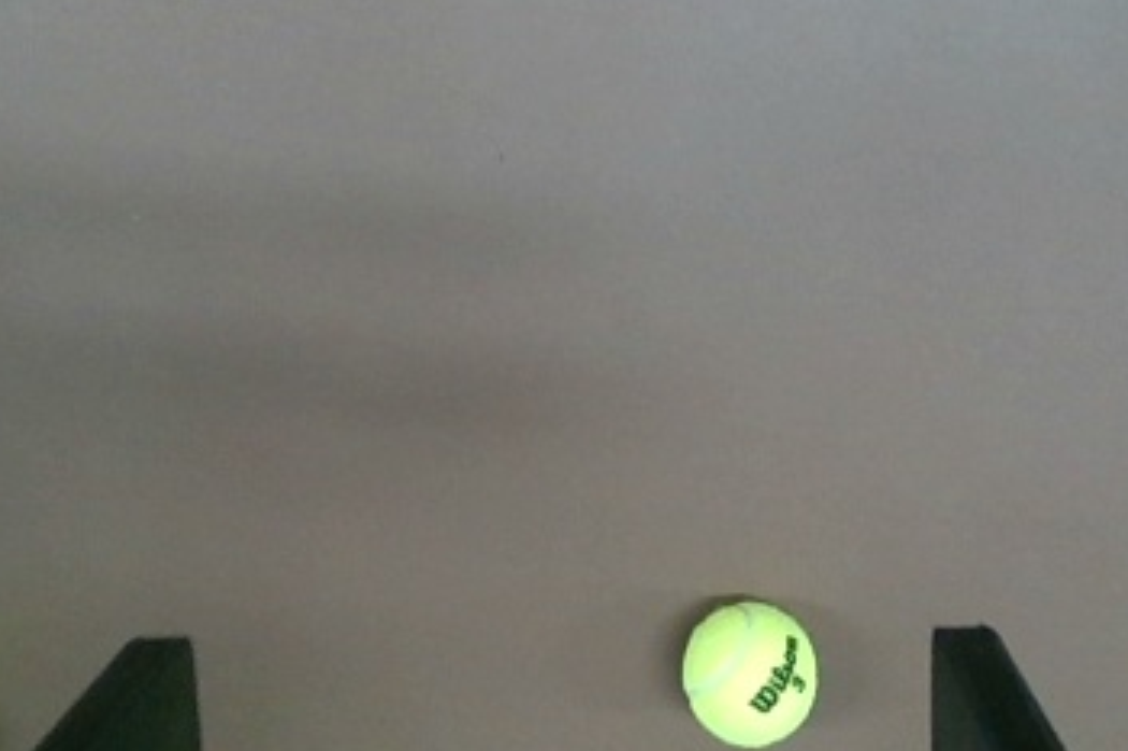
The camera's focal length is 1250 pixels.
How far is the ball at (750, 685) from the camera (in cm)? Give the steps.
Actual span ≈ 6.8 cm
Edge pixels: (750, 601), (750, 746)
Apparent span = 746 - 601 = 145 px
Distance from the camera = focal length * actual span / apparent span = 1250 * 6.8 / 145 = 58.6 cm
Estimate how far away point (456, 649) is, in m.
0.668
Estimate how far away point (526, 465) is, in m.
0.653
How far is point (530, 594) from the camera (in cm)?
66.3
